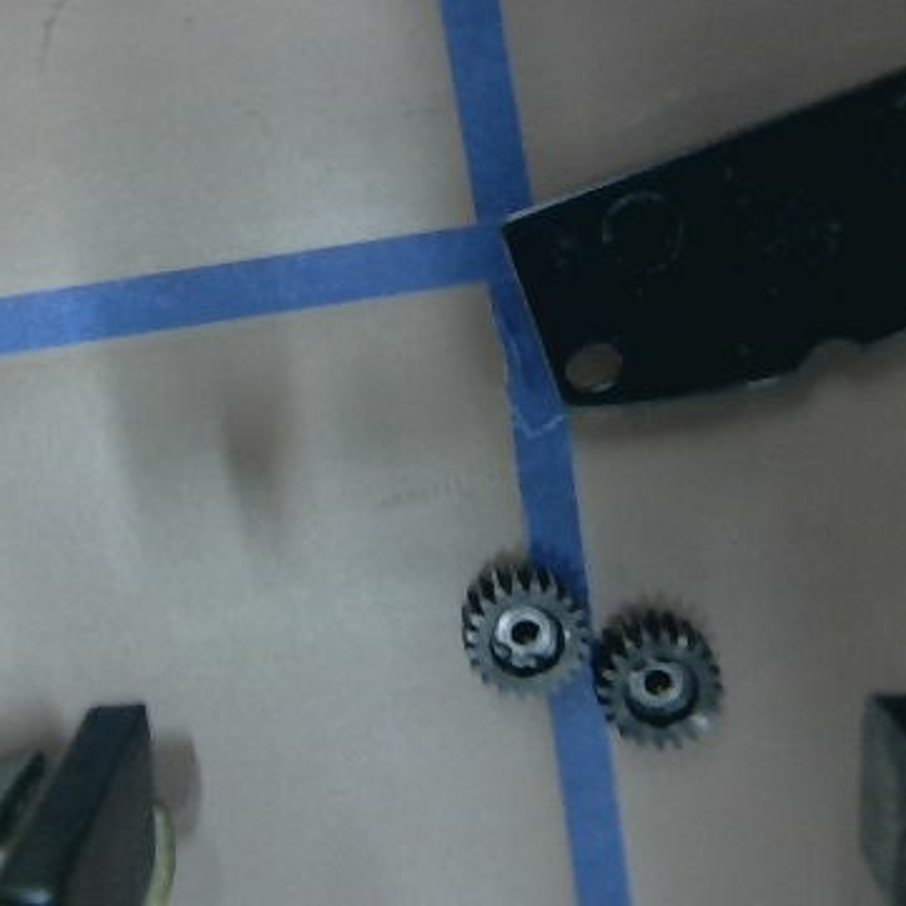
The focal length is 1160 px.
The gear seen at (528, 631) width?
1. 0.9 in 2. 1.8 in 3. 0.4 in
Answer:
1
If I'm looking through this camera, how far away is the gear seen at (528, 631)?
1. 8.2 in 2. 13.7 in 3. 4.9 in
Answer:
1
